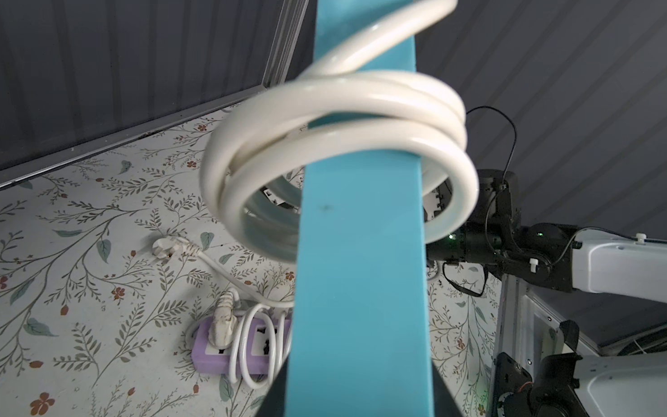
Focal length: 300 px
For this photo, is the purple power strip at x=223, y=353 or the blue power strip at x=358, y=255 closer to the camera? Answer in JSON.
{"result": "blue power strip"}
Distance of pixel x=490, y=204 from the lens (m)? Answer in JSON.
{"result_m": 0.390}
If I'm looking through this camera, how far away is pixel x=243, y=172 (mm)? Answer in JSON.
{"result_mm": 79}
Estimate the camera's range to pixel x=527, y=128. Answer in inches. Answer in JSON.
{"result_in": 21.3}
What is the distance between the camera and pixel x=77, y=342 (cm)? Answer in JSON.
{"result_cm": 35.1}
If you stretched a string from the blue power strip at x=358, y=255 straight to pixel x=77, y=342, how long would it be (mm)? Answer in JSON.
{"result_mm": 410}
